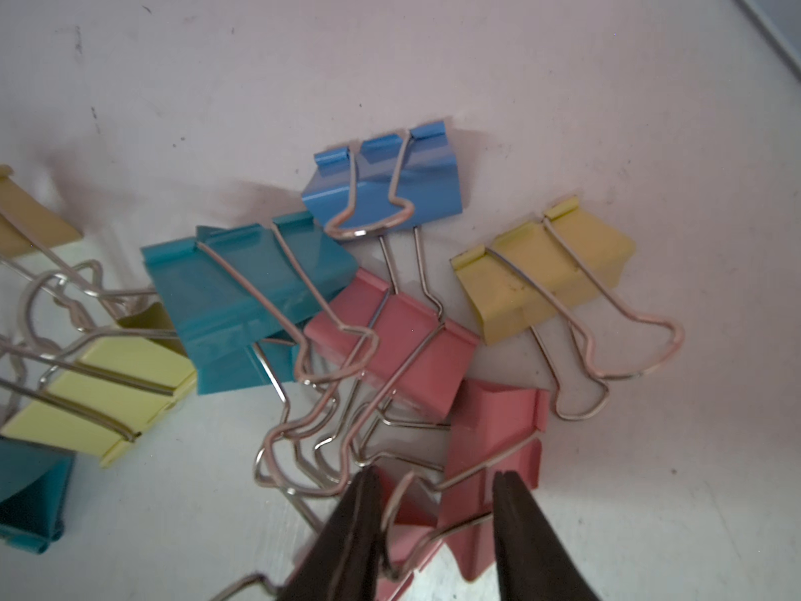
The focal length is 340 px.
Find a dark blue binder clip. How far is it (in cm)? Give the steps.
Pixel: (407, 178)
Opposite edges: (306, 206), (456, 166)
Span in the image = √((456 - 306)² + (206 - 166)²) = 155 px
Physical span ≈ 5.1 cm
Distance = focal length · physical span / span in the image = 340 · 5.1 / 155 = 11.2 cm
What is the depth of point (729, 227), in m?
0.124
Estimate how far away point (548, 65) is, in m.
0.130
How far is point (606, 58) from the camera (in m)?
0.130
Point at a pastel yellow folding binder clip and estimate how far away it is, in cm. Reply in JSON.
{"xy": [50, 224], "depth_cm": 12.8}
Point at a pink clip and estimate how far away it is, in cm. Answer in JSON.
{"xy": [427, 386], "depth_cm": 10.8}
